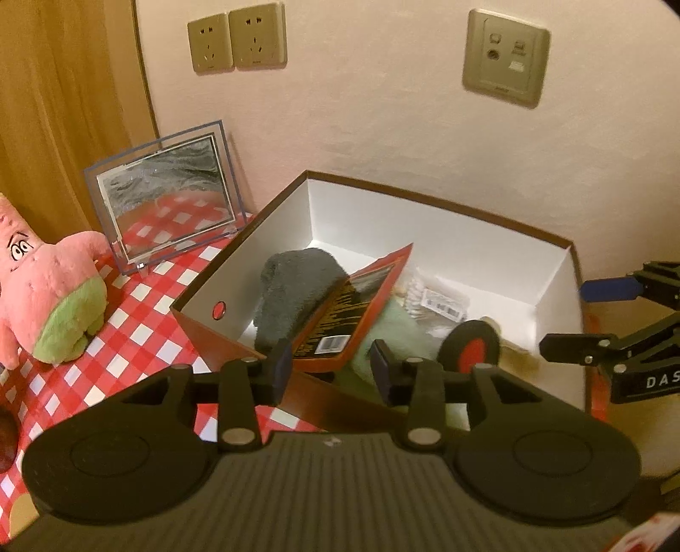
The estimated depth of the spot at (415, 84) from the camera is 0.292 m.
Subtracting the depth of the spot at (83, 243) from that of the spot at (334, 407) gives -0.129 m.
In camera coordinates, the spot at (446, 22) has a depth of 0.229 m.
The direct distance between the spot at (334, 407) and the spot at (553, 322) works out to 0.258 m.
